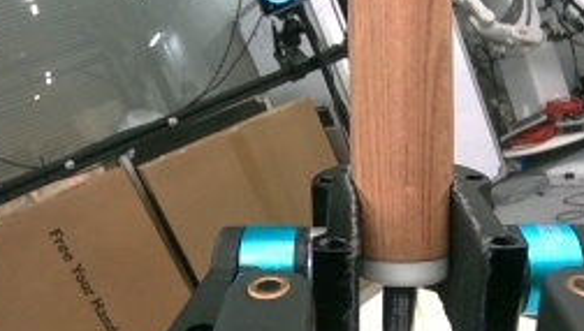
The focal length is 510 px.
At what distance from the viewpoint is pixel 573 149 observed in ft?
8.77

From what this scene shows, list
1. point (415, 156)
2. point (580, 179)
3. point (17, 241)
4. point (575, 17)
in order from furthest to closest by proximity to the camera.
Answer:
point (575, 17) → point (580, 179) → point (17, 241) → point (415, 156)

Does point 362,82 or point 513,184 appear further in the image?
point 513,184

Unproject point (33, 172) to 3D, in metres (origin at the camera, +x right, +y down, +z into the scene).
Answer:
(-0.551, 0.016, 1.145)

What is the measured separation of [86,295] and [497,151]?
78.65 inches

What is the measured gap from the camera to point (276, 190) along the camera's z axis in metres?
2.08

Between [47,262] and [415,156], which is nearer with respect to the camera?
[415,156]

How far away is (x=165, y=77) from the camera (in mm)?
2700

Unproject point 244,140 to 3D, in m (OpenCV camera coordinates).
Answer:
(-0.181, -0.100, 2.042)

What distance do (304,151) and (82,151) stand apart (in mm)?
1092

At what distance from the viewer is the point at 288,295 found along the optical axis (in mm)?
67

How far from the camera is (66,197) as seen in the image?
5.968ft

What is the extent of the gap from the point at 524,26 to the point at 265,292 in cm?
287.9

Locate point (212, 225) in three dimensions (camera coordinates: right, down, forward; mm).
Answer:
(-303, 235, 1993)

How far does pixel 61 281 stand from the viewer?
1.81m

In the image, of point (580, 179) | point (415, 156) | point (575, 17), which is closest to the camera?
point (415, 156)

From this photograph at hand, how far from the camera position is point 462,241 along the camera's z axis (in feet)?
0.29

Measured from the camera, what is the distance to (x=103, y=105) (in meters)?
2.60

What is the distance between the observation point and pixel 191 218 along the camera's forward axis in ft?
6.45

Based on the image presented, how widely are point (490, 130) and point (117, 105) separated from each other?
188.6cm

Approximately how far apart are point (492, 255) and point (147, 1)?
2.83 m

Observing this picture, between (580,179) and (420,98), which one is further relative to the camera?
(580,179)

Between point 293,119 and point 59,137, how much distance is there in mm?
1180
